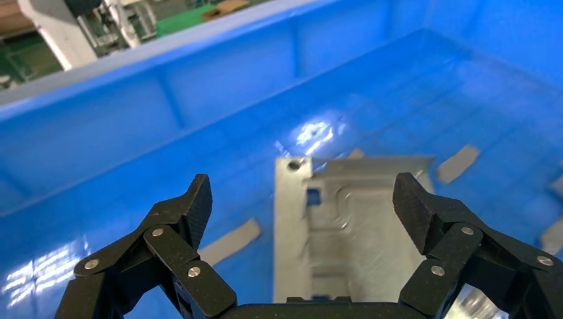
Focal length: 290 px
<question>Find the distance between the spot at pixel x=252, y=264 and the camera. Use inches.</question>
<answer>8.8 inches</answer>
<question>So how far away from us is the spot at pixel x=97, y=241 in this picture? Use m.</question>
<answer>0.243 meters</answer>
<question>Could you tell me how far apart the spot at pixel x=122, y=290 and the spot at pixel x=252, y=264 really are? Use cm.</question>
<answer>13.3 centimeters</answer>
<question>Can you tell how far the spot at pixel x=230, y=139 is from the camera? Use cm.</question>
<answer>30.2 centimeters</answer>
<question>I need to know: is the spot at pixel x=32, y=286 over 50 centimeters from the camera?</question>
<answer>No</answer>
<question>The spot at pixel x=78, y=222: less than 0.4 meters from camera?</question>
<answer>Yes</answer>
